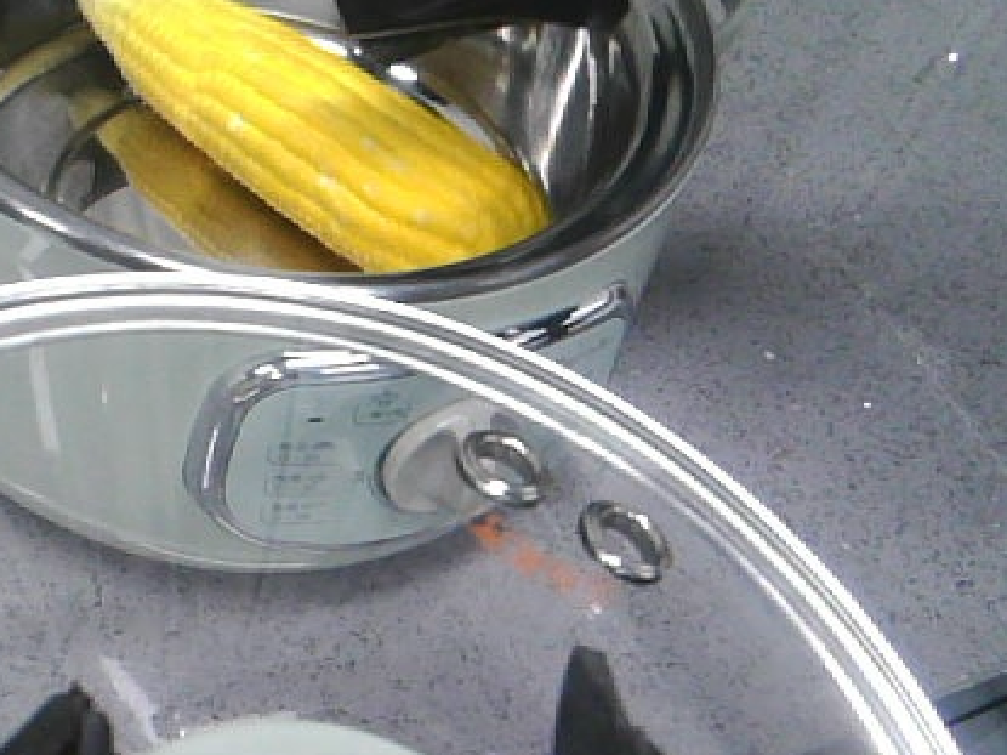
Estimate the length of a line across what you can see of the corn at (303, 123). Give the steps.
Physical span ≈ 4.8 cm
Edges: (258, 195), (344, 59)
Span in pixels = √((344 − 258)² + (195 − 59)²) = 161 px
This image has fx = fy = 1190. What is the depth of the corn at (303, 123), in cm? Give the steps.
Depth = focal length × physical span ÷ span in pixels = 1190 × 4.8 ÷ 161 = 35.5 cm
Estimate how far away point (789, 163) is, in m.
0.534
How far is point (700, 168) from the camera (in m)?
0.522
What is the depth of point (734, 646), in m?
0.386
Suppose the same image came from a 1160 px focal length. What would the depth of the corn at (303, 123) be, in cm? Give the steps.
Depth = focal length × physical span ÷ span in pixels = 1160 × 4.8 ÷ 161 = 34.6 cm
